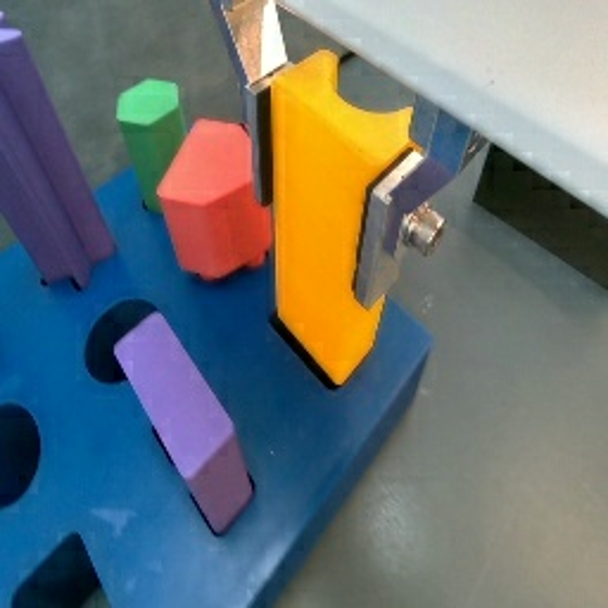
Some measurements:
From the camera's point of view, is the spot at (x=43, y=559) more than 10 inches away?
no
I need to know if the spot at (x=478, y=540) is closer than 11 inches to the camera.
yes
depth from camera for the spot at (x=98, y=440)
7.0 inches
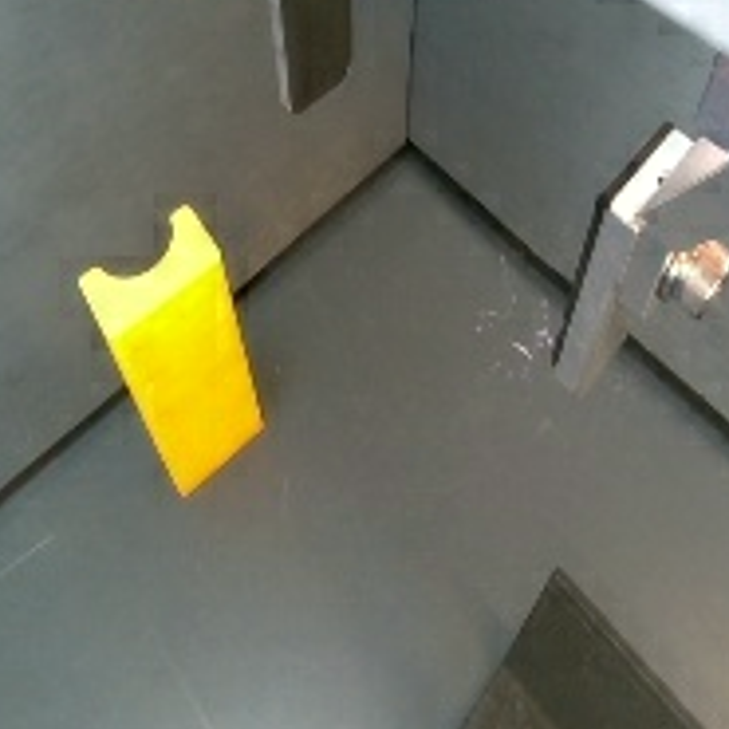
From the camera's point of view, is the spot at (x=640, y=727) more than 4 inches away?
yes
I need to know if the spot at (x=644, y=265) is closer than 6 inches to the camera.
yes
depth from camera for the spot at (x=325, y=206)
14.9 inches
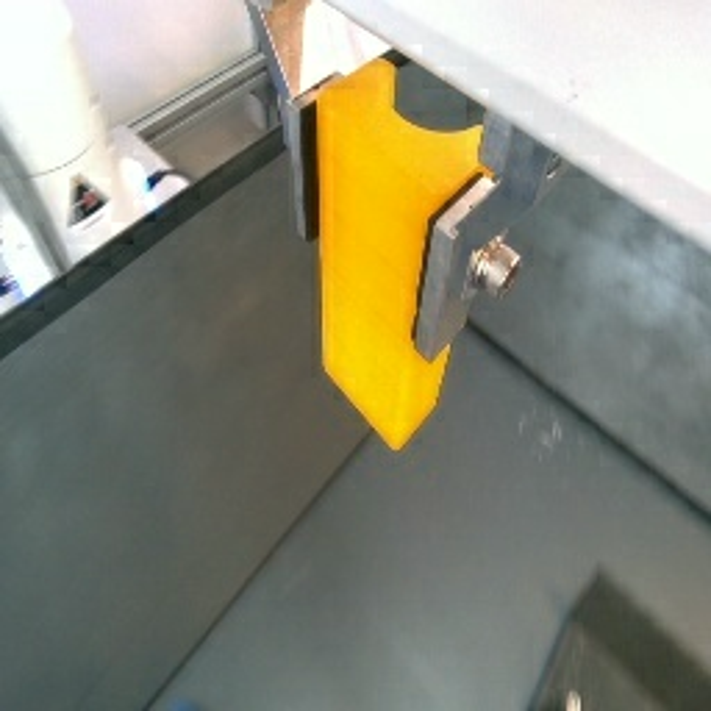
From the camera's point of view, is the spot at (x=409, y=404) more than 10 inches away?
no
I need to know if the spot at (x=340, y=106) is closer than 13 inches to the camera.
yes
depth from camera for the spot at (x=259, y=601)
14.2 inches
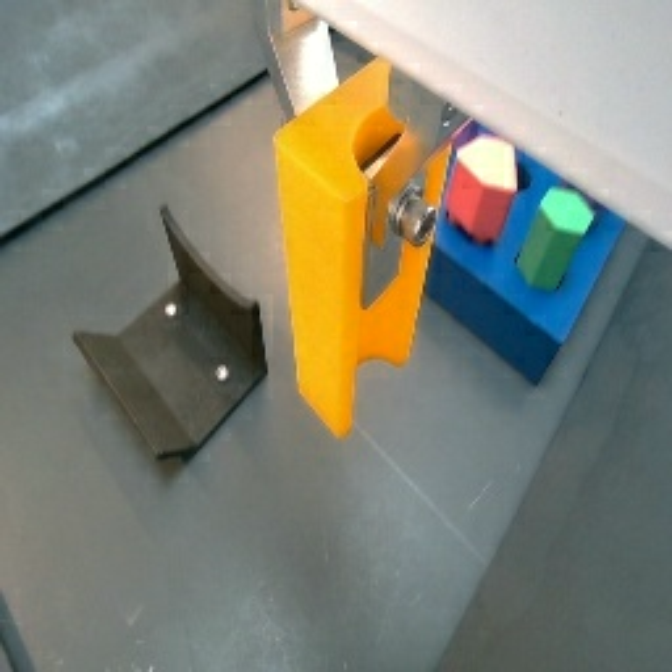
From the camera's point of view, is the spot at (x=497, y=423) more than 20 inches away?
no
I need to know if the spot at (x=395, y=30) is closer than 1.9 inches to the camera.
no
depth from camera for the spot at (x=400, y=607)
11.1 inches
